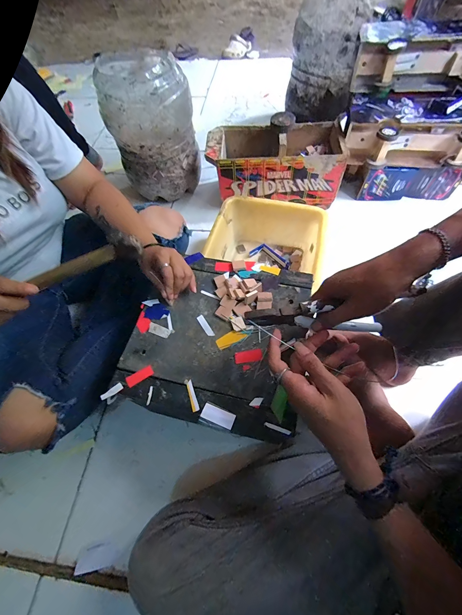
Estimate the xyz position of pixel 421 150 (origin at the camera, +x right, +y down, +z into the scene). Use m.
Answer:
(0.505, -0.416, 0.699)

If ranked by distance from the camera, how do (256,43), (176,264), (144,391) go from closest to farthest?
(144,391)
(176,264)
(256,43)

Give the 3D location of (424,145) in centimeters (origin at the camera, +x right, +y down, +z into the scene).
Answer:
(50.5, -42.3, 68.9)

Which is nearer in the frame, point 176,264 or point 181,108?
point 176,264

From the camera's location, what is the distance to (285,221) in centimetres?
70.6

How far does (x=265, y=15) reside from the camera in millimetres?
1745

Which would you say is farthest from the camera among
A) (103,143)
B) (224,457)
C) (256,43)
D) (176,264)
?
(256,43)

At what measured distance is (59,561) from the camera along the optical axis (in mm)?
449

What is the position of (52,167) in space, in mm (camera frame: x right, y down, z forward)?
(-323, -254, 477)

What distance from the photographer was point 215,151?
0.71 metres

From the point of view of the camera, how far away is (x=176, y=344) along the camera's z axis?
0.42 m

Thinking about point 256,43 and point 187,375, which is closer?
point 187,375

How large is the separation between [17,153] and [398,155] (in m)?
0.87

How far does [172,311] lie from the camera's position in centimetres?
45.1

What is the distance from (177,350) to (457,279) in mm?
402

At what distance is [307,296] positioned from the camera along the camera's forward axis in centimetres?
45.2

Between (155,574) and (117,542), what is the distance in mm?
180

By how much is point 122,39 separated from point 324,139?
207.9 centimetres

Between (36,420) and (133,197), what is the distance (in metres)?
0.77

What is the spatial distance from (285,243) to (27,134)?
599 mm

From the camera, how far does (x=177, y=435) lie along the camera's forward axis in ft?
1.76

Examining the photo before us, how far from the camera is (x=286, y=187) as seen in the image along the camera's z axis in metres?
0.76

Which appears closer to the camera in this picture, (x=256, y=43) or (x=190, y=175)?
(x=190, y=175)
